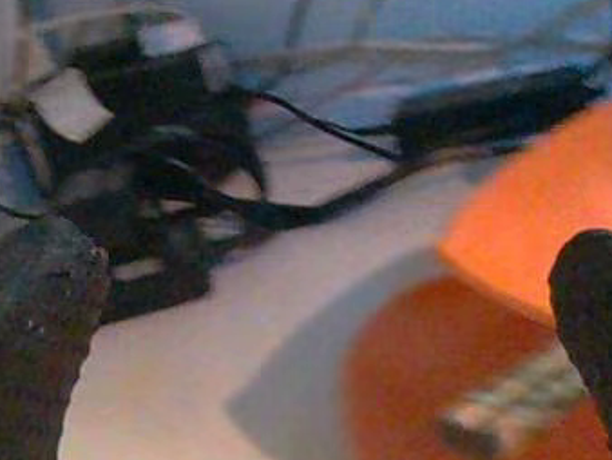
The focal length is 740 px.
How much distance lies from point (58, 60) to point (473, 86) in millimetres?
356

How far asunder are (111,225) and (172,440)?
139 mm

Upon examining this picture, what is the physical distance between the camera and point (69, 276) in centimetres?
9.0

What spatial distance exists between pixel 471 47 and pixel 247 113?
0.19 meters

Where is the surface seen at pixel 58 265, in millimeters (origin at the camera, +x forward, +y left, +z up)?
(88, 30, -4)

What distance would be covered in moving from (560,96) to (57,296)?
473 mm

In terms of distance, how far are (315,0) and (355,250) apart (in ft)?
0.84

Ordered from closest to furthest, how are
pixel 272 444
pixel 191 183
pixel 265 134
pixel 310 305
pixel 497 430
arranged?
pixel 497 430
pixel 272 444
pixel 310 305
pixel 191 183
pixel 265 134

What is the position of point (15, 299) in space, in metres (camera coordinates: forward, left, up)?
(0.076, 0.031, -0.007)

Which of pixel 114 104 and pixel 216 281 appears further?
pixel 114 104

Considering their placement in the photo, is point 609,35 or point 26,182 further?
point 26,182

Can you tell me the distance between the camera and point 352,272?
15.50 inches

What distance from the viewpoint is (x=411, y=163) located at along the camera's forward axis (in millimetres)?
487

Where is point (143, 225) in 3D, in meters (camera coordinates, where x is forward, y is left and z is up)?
(0.416, 0.093, 0.002)

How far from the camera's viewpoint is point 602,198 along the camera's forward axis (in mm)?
305

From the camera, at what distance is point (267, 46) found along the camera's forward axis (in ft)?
2.02

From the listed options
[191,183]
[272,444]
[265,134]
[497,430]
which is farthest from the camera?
[265,134]

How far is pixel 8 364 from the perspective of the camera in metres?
0.07

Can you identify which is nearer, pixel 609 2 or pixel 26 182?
pixel 609 2

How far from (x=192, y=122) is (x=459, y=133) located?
0.654ft

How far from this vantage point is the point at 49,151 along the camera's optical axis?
1.897ft

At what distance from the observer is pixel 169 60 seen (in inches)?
21.88

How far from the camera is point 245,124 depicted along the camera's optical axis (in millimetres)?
613
